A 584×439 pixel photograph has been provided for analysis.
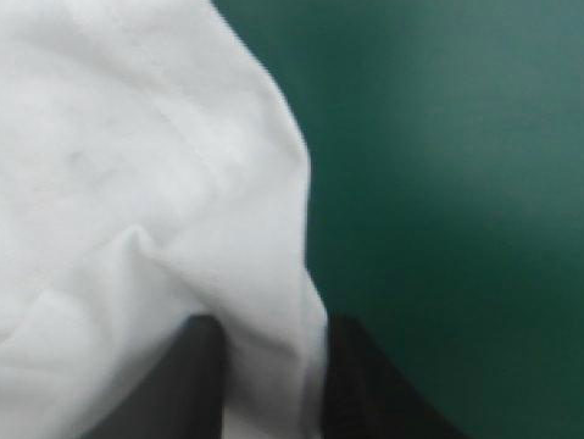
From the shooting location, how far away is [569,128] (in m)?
0.11

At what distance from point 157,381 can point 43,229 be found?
0.145 ft

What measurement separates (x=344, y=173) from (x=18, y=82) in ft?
0.21

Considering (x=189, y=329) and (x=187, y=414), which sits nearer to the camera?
(x=187, y=414)

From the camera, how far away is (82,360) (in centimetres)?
11.9

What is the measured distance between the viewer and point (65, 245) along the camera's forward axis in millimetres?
117

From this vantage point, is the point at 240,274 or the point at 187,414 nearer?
the point at 187,414

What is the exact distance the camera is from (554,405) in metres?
0.12

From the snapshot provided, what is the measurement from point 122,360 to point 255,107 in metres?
0.06

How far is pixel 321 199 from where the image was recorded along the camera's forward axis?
11.5cm

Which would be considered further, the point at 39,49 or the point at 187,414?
the point at 39,49

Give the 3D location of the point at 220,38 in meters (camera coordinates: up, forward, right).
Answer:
(0.032, 0.107, -0.013)

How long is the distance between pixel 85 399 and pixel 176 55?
0.230 ft

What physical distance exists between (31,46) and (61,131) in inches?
0.63

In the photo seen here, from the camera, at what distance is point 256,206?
113mm

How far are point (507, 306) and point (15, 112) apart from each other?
3.98 inches

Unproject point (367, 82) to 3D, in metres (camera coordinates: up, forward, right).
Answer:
(0.024, 0.107, 0.013)

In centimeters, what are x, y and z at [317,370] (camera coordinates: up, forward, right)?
(-2.9, 11.9, 0.5)

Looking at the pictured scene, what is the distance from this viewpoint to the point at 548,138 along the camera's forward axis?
0.352 feet

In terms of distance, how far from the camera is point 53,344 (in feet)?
0.39

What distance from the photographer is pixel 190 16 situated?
0.11 meters
